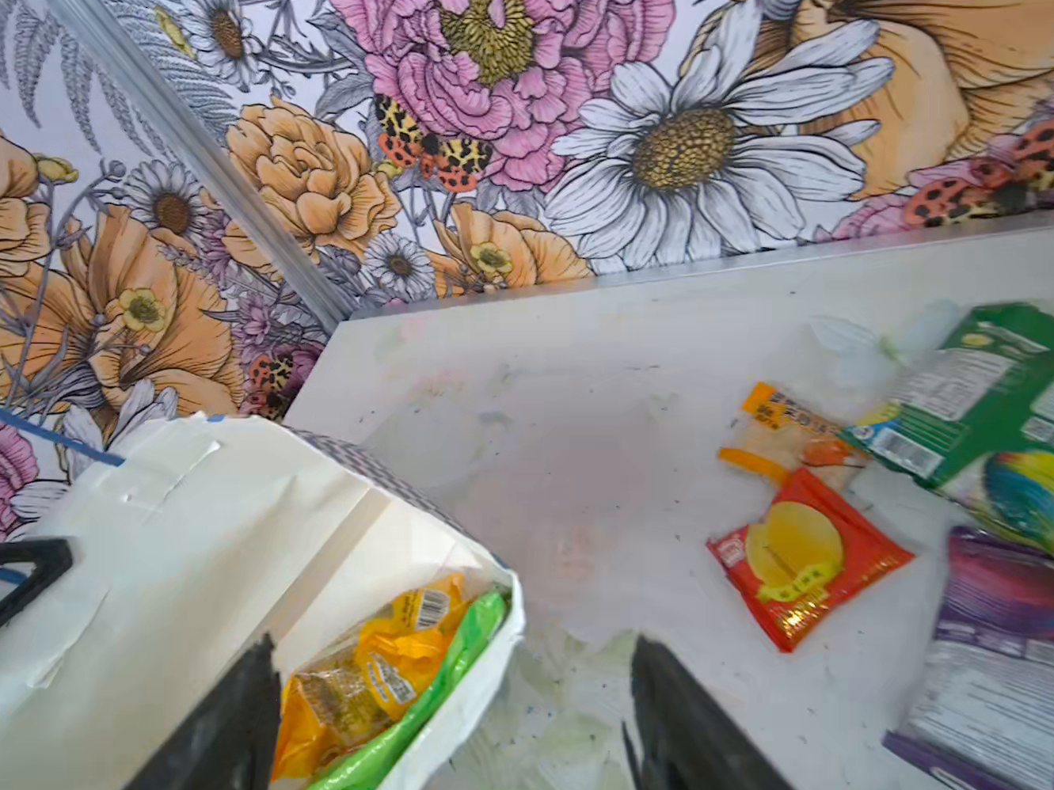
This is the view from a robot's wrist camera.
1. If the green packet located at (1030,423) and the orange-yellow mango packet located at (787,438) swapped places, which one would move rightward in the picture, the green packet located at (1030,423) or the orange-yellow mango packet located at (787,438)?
The orange-yellow mango packet
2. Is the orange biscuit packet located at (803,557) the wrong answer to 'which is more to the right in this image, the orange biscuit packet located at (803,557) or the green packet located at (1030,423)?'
Yes
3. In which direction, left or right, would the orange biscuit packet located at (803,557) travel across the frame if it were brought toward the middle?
Left
